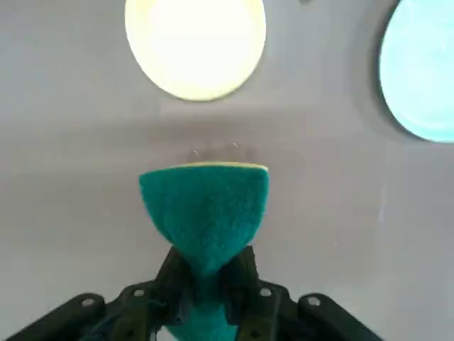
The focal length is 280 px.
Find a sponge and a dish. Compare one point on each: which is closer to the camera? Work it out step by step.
Sponge: at (204, 206), depth ≈ 11.9 cm
Dish: at (195, 47), depth ≈ 27.2 cm
Comparison: 11.9 < 27.2
Answer: sponge
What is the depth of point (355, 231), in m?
0.358
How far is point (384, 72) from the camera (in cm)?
27.9
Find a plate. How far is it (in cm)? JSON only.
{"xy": [421, 70], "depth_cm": 28.8}
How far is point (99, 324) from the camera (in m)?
0.090
